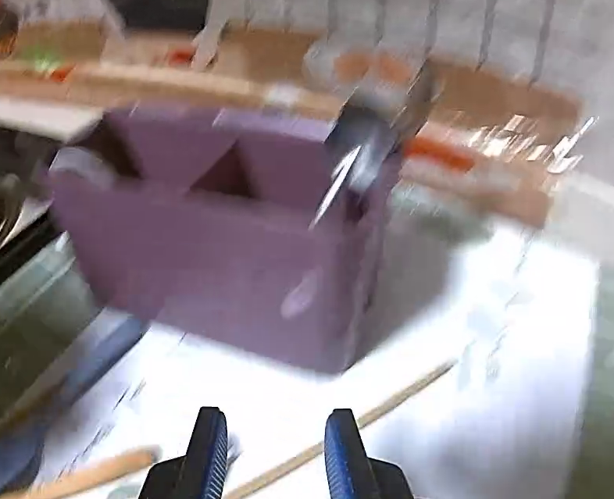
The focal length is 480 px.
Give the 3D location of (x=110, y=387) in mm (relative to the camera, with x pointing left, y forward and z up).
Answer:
(113, 252, -78)

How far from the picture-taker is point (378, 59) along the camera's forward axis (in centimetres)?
35.9

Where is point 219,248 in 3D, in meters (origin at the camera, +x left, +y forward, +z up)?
(0.040, 0.219, 0.001)

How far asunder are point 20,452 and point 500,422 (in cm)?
26.7

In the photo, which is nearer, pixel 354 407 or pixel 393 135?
pixel 393 135

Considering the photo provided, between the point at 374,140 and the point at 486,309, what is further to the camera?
the point at 486,309

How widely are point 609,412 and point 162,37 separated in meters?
0.503

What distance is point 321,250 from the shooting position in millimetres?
200

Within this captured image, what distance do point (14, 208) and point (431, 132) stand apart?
365 millimetres

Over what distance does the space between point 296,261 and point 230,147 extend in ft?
0.317

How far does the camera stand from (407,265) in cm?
32.9

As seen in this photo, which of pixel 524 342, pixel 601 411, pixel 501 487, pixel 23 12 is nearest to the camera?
pixel 501 487

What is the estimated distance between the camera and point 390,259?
33.3cm

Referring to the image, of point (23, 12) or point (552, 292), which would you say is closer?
point (552, 292)

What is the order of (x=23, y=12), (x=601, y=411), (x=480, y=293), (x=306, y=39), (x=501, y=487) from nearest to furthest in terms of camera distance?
(x=501, y=487) → (x=601, y=411) → (x=480, y=293) → (x=306, y=39) → (x=23, y=12)

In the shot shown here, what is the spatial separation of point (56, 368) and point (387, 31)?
33.4cm

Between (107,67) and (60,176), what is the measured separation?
35.2cm

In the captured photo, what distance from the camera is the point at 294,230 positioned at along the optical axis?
7.75 inches

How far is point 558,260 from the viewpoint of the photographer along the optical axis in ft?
1.100

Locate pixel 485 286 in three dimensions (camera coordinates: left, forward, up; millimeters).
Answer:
(-123, 314, -24)

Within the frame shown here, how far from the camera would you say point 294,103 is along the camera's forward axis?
416 millimetres

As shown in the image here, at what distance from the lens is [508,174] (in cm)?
34.8

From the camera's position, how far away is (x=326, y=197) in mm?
250
